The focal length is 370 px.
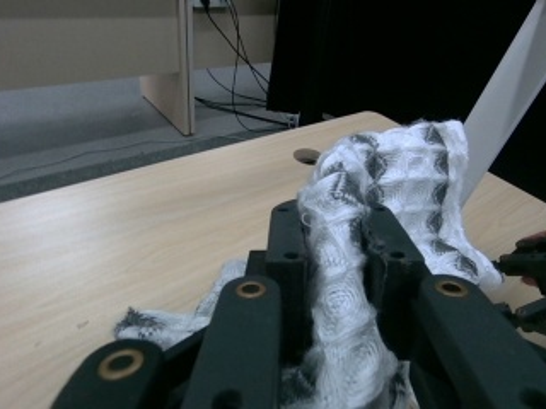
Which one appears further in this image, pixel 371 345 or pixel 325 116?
pixel 325 116

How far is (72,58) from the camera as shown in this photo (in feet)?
4.53

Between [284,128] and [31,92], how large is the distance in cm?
137.7

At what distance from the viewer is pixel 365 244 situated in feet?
0.29

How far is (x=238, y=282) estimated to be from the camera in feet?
0.24

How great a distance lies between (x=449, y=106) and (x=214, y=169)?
1.00m

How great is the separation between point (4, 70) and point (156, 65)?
52.1 centimetres

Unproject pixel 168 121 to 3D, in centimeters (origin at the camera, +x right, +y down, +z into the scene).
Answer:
(-54.5, -43.4, 197.0)

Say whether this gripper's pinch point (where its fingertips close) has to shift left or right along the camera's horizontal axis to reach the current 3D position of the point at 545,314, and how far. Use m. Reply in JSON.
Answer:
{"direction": "right", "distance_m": 0.190}

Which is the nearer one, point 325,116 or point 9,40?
point 9,40

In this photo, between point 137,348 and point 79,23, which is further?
point 79,23

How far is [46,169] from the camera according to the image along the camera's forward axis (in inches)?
60.54

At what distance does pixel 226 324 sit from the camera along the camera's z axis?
0.06 m

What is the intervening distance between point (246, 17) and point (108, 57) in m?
0.61

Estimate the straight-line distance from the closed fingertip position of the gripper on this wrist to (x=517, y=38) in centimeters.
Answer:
28.5

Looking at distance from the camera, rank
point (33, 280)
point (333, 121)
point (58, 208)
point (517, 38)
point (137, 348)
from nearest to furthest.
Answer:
point (137, 348) < point (517, 38) < point (33, 280) < point (58, 208) < point (333, 121)

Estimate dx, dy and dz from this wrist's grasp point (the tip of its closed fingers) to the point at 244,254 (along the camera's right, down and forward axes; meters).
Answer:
(-0.047, 0.047, 0.287)

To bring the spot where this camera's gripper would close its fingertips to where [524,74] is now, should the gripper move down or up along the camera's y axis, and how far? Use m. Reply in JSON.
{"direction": "up", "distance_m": 0.111}

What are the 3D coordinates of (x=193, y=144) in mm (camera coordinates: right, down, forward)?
(-379, -293, 1814)

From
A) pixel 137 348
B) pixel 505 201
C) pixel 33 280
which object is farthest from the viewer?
pixel 505 201

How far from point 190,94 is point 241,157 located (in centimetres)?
132.3

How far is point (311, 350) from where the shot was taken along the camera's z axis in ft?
0.27

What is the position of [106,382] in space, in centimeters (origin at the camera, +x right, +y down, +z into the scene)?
(-2.3, 2.5, 5.3)

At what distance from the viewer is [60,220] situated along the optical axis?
412 millimetres

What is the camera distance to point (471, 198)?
0.53 m

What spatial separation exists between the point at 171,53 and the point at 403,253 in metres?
1.70

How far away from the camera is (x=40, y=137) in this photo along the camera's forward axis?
1724 millimetres
